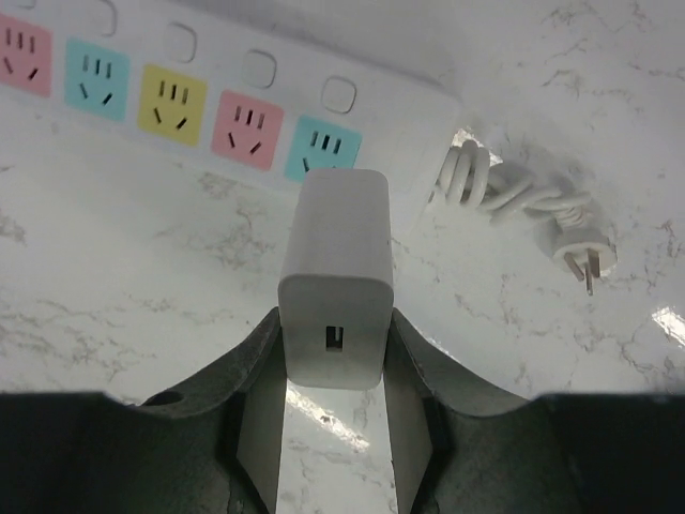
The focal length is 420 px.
If objects were handed over in order from the top of the image to the bottom, which of the power strip @ (253,106) or the white adapter @ (336,295) would be handed over first?
the power strip

A robot must accept the correct claim about distance to the camera. Which does it accept: the white adapter @ (336,295) is nearer or the power strip @ (253,106) is nearer?
the white adapter is nearer

